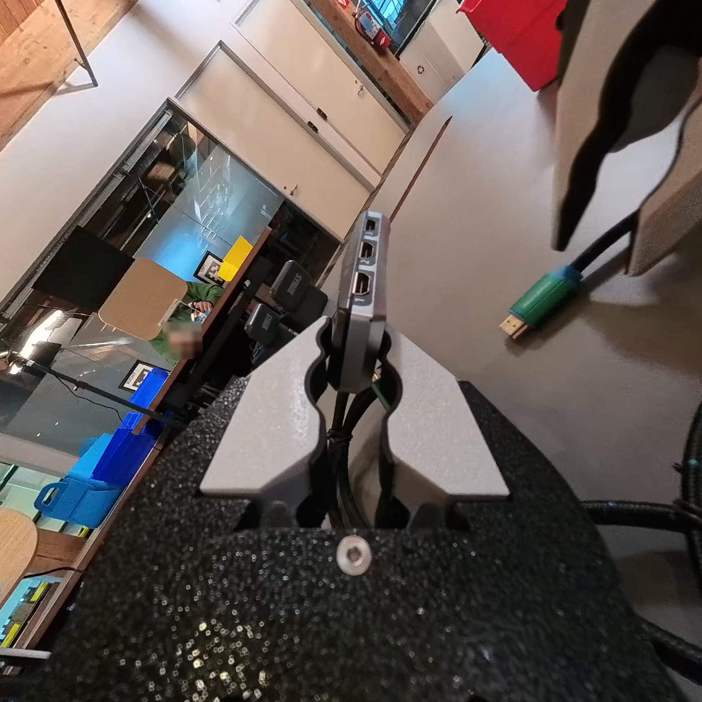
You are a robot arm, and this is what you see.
farther-by the point at (x=290, y=229) vs the point at (x=483, y=192):
365 cm.
more distant of the point at (x=49, y=431) / the point at (x=577, y=627):
The point at (x=49, y=431).
distance between the point at (x=290, y=229) and the point at (x=577, y=627):
430 cm.
the point at (x=309, y=80) to the point at (x=75, y=88) depth separation:
100 cm.
the point at (x=117, y=10) depth estimate:
288 cm.
